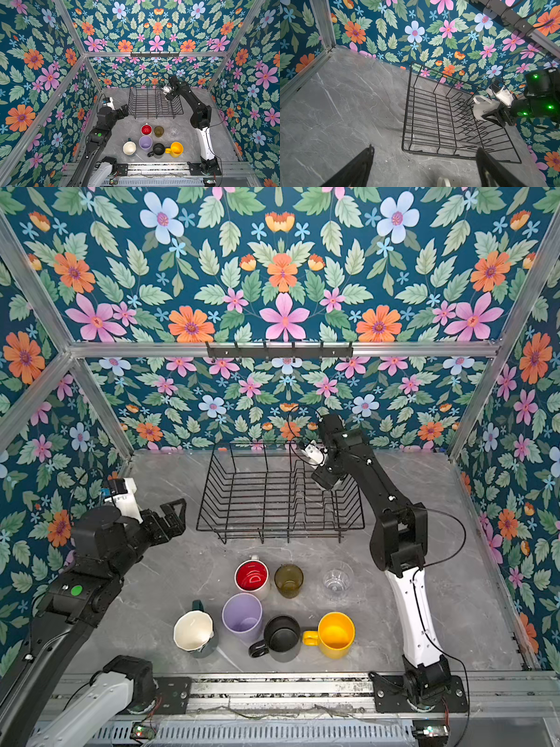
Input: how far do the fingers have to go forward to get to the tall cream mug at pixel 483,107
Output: 30.3 cm
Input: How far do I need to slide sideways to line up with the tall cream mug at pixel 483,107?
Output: 25.2 cm to the right
